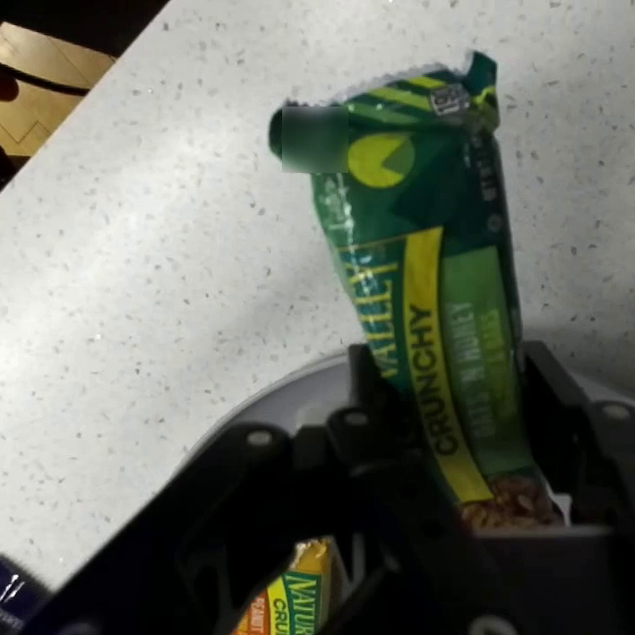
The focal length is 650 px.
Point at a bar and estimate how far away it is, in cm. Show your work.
Location: (413, 216)
Endpoints: (380, 86), (436, 466)
Span in pixels = sqrt((436 - 380)^2 + (466 - 86)^2) = 384 px
Physical span ≈ 8.4 cm
Distance = focal length * physical span / span in pixels = 650 * 8.4 / 384 = 14.2 cm
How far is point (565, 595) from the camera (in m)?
0.08
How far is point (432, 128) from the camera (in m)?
0.13
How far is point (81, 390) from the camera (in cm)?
28.4
